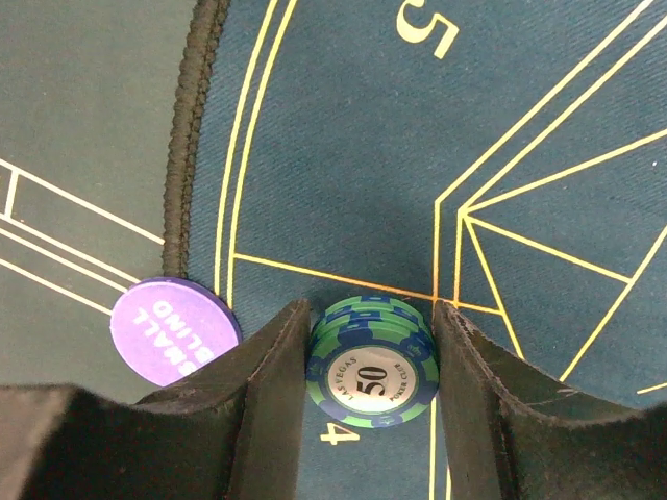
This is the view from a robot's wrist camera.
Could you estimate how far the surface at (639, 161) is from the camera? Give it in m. About 0.122 m
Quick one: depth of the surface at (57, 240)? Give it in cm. About 17.1 cm
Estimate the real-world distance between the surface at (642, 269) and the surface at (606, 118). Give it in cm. About 5.0 cm
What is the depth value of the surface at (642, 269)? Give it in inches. About 5.3 in
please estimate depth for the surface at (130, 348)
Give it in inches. About 6.8 in
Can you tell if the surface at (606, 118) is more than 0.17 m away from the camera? No
